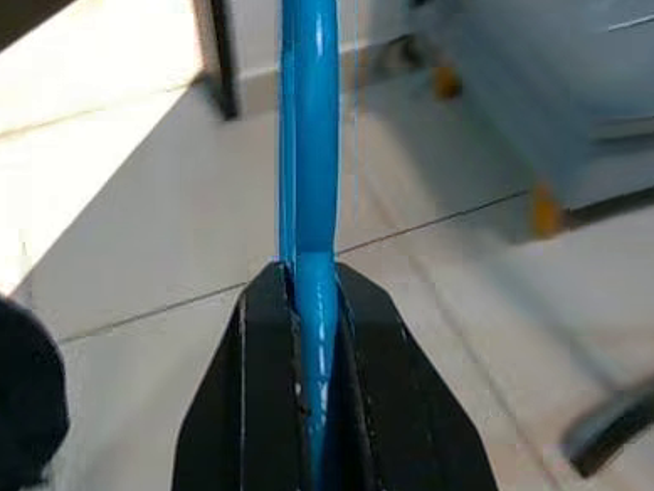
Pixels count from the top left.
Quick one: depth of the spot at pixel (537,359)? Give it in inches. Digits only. 38.2
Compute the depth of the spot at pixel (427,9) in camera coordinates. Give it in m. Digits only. 1.003
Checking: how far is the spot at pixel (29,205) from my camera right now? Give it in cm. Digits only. 111.2
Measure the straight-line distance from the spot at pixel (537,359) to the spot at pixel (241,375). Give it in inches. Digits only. 37.4
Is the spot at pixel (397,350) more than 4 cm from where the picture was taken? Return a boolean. True
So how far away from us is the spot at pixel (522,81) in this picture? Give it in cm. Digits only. 86.5
